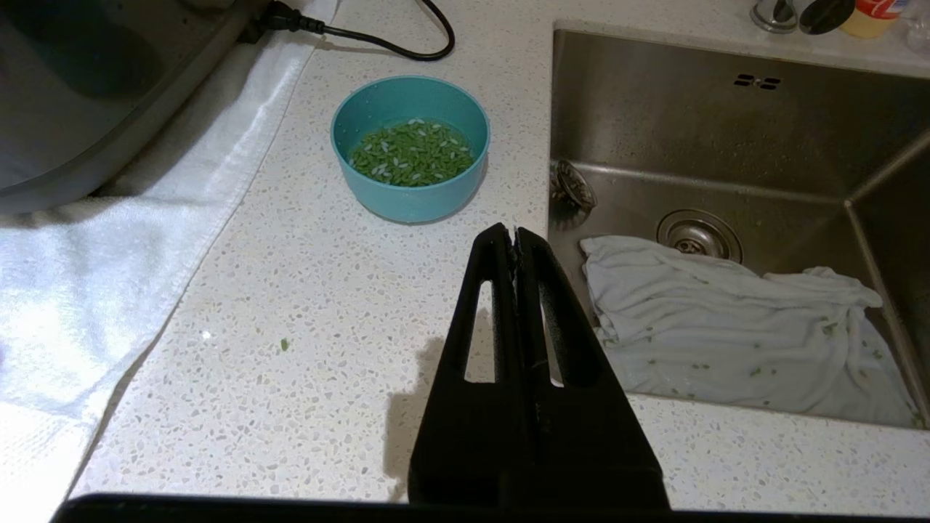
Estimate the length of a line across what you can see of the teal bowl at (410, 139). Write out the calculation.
Physical span ≈ 10.6 cm
Opposite edges: (410, 75), (410, 222)
Span in pixels = 222 − 75 = 147 px
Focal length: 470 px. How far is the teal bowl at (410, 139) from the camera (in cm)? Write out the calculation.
Depth = focal length × physical span / span in pixels = 470 × 10.6 / 147 = 33.9 cm
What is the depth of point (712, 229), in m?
0.578
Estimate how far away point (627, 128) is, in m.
0.549
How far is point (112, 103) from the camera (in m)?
0.267
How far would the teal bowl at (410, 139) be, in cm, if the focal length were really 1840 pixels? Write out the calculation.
Depth = focal length × physical span / span in pixels = 1840 × 10.6 / 147 = 132.7 cm
